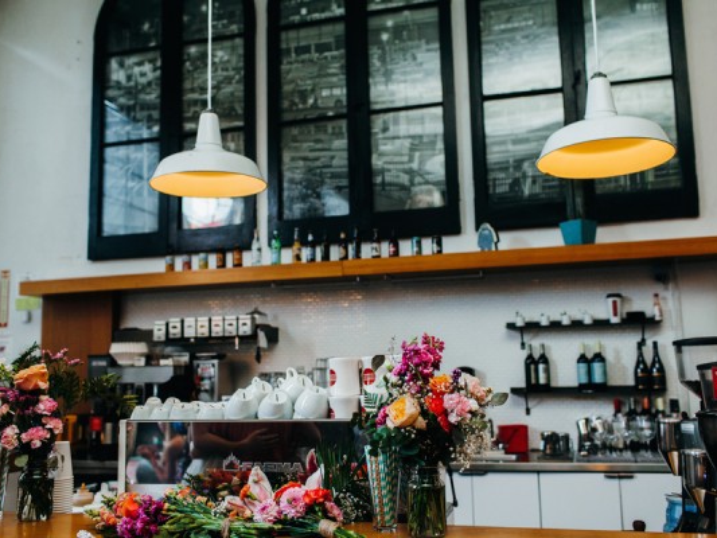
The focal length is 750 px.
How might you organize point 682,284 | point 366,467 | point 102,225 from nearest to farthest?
point 366,467
point 682,284
point 102,225

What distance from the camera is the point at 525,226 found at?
479cm

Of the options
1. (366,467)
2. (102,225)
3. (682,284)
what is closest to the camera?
(366,467)

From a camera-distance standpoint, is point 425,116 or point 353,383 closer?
point 353,383

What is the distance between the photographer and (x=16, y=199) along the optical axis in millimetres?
5905

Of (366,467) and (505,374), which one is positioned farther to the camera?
(505,374)

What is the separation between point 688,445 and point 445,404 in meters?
1.03

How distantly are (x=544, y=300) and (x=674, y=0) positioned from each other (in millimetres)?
2066

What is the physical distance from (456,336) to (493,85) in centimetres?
170

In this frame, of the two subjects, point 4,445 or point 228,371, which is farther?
point 228,371

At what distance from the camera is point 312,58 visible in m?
5.41

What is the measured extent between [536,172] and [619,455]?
5.98 ft

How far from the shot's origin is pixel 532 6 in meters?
5.04

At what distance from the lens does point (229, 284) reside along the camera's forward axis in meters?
5.09

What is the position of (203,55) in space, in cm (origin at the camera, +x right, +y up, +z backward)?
(-117, 162, -568)

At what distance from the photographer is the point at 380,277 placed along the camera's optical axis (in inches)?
194

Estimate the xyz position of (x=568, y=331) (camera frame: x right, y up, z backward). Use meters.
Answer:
(1.31, -0.39, -4.69)

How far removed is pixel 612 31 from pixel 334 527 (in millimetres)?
4160

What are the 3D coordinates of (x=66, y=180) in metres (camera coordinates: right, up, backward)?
(-2.26, 0.68, -5.81)

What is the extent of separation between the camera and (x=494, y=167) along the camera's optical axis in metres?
4.96

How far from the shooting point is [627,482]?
12.8 feet

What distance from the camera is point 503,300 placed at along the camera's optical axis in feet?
15.8

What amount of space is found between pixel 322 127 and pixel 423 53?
86 centimetres
